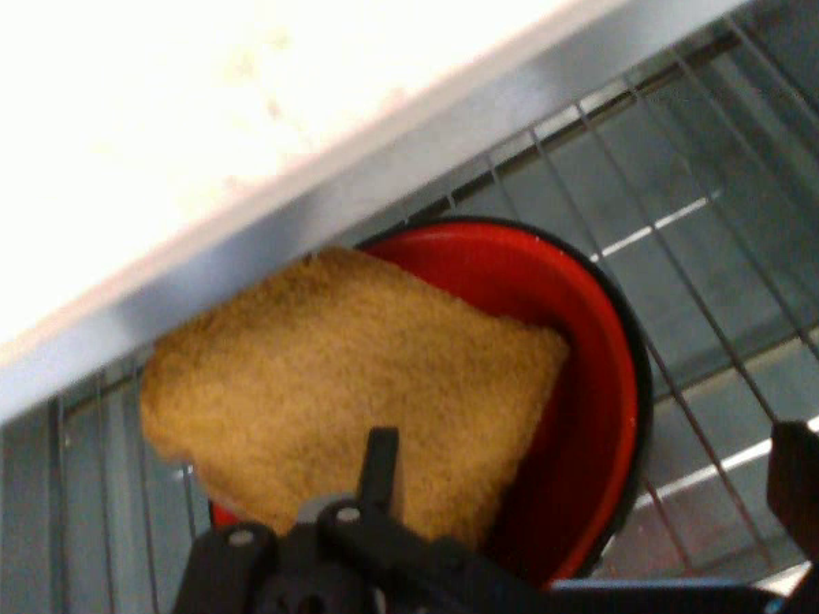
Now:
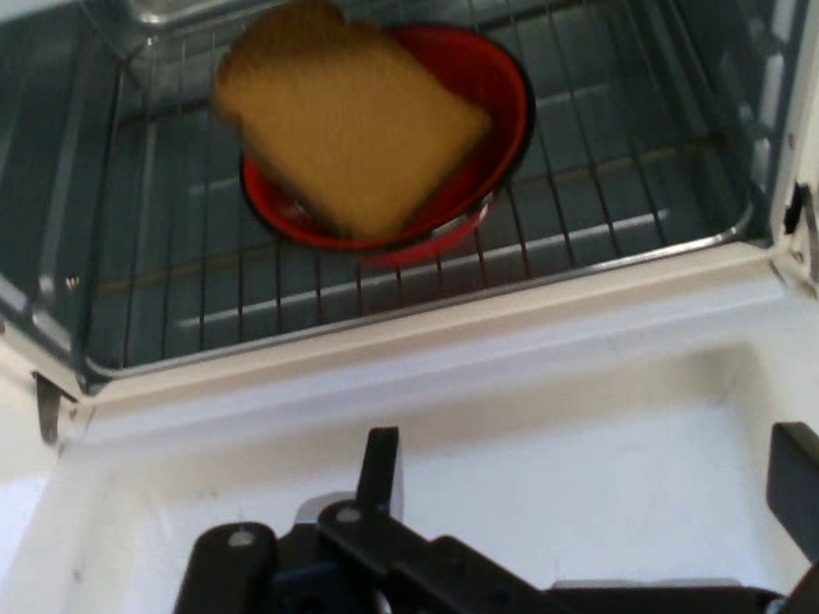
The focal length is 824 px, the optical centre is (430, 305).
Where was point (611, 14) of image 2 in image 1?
[676, 103]
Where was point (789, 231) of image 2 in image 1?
out of view
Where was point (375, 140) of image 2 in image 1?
[399, 427]
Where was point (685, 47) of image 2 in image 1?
[818, 138]
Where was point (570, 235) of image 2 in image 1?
[730, 466]
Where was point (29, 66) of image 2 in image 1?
out of view
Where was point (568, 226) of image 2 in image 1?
[718, 453]
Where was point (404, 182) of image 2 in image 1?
[460, 485]
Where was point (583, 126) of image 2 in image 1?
[689, 280]
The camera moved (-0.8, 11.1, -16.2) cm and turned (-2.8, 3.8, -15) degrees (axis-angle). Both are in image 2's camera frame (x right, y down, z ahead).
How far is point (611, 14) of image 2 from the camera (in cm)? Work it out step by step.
Same point in image 1: (676, 103)
Lens distortion: small
Without the rotation = (676, 103) rotated by (2.8, -3.8, 15) degrees = (669, 128)
Disparity in y = 128 − 14 = 114 px
Pixels from centre = 128 − 305 = -177 px
Depth = (focal length × move down − pixels from centre × move ahead) ÷ disparity = (824 × 11.1 − (-177) × (-16.2)) ÷ 114 = (9146.4 − 2867.4) ÷ 114 = 6279 ÷ 114 = 55.1 cm
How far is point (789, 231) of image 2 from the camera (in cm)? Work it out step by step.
Same point in image 1: out of view, so can't triangulate
Estimated depth ≈ 41.1 cm
